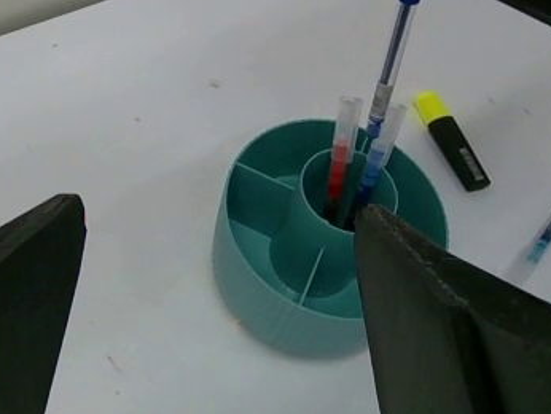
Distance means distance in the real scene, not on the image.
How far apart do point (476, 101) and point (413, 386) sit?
0.569 metres

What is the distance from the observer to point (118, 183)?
0.494m

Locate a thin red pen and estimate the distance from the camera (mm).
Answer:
[339,164], 399 mm

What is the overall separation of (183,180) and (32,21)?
0.227 metres

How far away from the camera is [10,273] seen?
0.345 ft

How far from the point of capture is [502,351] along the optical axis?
68 mm

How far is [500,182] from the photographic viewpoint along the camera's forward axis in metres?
0.576

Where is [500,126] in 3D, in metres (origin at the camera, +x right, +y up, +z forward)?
(0.218, 0.079, 0.614)

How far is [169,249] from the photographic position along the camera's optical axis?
0.473m

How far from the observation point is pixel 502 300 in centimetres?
9.0

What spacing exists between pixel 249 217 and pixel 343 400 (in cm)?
14.0

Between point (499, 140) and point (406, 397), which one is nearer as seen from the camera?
point (406, 397)

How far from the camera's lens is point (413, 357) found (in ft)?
0.333

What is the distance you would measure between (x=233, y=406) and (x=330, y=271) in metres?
0.110

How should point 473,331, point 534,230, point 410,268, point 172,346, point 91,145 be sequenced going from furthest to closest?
point 534,230 → point 91,145 → point 172,346 → point 410,268 → point 473,331

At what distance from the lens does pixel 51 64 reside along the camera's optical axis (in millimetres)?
542

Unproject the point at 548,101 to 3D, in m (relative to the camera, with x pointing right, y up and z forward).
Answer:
(0.280, 0.109, 0.647)

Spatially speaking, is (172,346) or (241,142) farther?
(241,142)
